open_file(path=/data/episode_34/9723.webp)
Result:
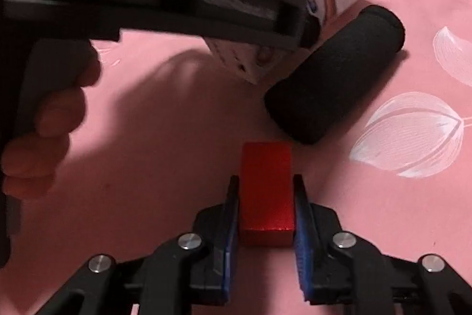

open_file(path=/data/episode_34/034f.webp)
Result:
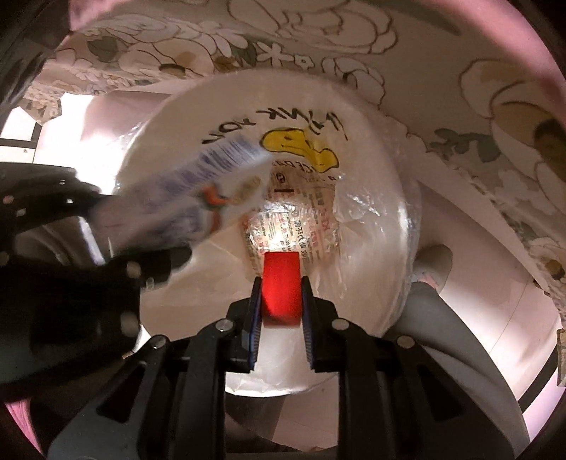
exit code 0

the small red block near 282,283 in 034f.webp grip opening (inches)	0.8
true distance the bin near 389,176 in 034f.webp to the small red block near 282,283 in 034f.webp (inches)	3.3
